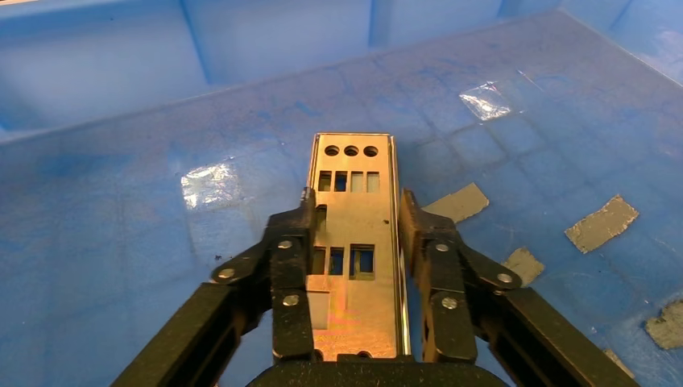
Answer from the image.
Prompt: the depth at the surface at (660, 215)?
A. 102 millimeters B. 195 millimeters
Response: B

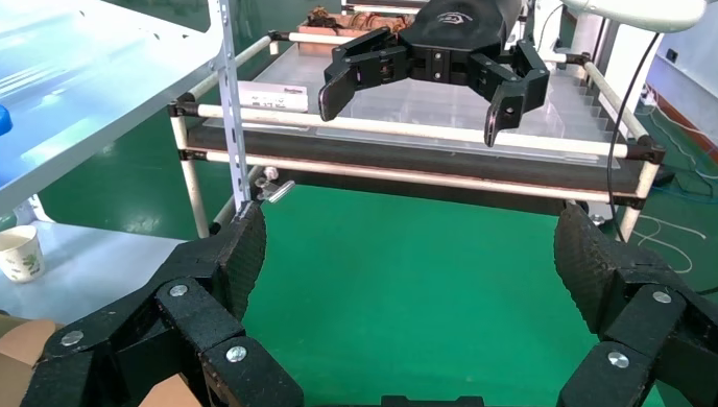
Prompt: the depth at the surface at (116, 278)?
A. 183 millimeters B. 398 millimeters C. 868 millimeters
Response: C

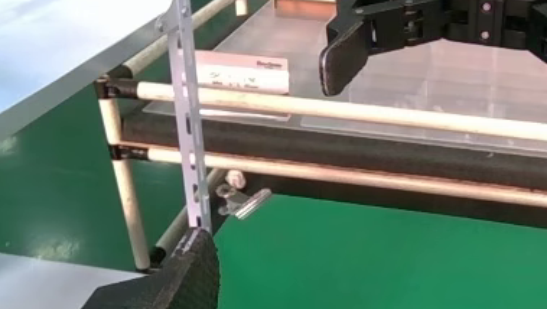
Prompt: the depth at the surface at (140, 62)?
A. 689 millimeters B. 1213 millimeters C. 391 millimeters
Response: B

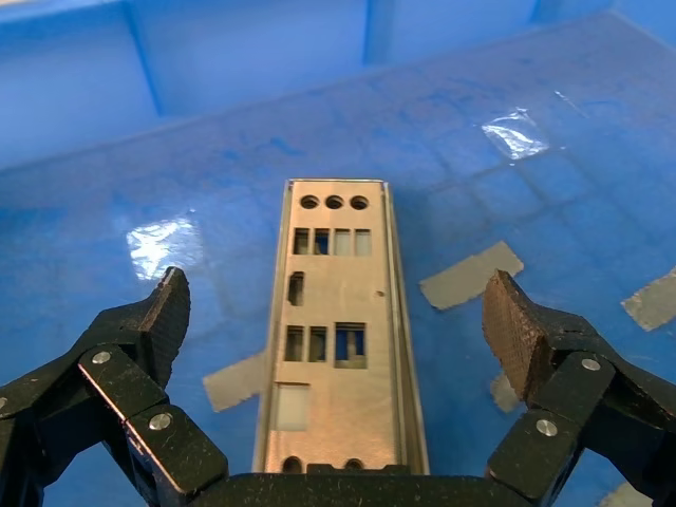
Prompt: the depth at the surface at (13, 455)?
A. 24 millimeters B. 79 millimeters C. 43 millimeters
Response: B

